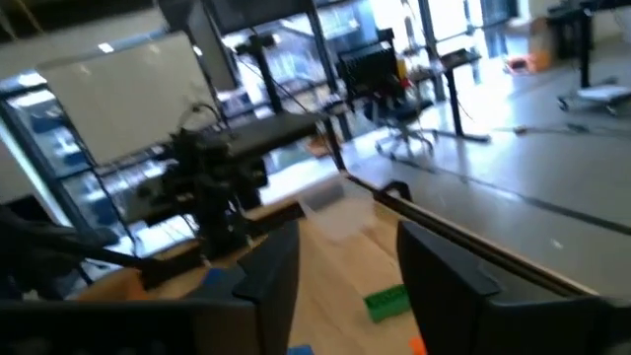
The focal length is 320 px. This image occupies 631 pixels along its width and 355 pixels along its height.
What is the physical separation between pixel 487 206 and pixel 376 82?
1.278 m

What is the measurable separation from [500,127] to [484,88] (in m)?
1.323

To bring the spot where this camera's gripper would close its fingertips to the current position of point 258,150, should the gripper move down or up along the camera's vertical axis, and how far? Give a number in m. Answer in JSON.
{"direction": "up", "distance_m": 0.118}

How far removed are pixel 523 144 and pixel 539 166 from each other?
0.482 metres

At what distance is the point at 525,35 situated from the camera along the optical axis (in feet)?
13.304

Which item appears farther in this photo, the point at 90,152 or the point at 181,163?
the point at 90,152

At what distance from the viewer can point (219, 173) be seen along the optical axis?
592 millimetres

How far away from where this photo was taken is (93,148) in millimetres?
2792

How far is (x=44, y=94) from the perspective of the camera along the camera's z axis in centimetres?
277.2

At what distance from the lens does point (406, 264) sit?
94mm

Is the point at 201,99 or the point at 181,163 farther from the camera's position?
the point at 201,99

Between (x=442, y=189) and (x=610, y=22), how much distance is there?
3.500 m

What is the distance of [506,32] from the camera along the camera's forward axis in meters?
4.154

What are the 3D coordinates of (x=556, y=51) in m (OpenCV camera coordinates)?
(3.105, -1.668, 4.177)

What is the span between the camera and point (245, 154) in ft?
3.537

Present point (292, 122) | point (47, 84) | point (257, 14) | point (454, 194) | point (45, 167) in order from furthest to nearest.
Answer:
point (257, 14) → point (45, 167) → point (47, 84) → point (454, 194) → point (292, 122)

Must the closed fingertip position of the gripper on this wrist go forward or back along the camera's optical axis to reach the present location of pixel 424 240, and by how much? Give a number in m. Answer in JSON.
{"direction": "back", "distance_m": 0.022}

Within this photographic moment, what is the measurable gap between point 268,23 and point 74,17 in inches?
69.35

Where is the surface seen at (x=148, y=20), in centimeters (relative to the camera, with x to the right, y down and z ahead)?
(-159.1, -144.8, 290.3)

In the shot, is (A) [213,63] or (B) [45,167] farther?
(B) [45,167]

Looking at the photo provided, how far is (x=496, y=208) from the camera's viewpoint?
81.63 inches

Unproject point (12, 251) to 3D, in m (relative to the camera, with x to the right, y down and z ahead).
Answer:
(-0.581, 0.139, 0.595)

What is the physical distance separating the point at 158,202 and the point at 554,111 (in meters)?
3.673

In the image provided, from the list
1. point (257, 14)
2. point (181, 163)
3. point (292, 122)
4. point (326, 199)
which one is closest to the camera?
point (181, 163)

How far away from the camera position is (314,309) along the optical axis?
506mm

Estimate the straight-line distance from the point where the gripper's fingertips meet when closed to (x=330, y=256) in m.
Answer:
0.530

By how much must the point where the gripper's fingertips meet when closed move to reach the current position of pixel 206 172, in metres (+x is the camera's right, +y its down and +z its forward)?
(-0.233, -0.030, 0.508)
